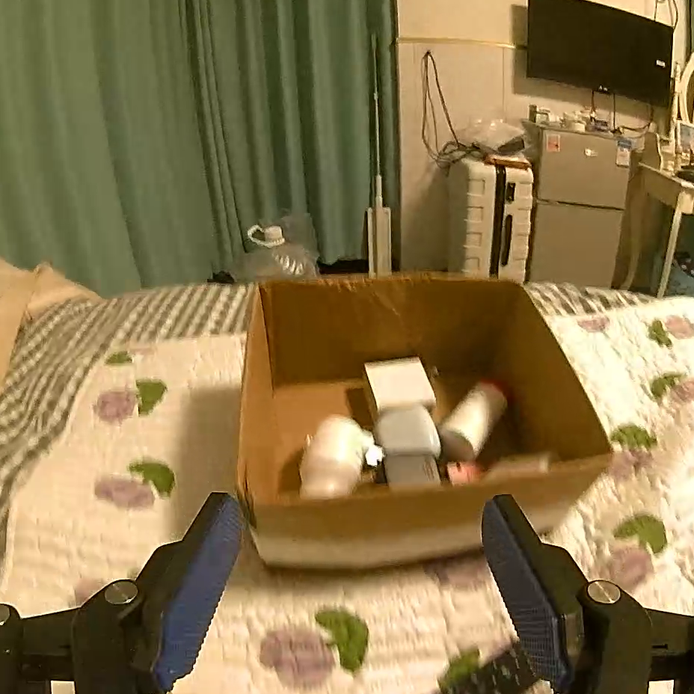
If someone behind the camera can't find the white jar, should I say check to the right or left of the red cap seen at (493, 388)? Left
After img = np.fliplr(img), which side of the white jar is the red cap seen at (493, 388) on, right or left? Left
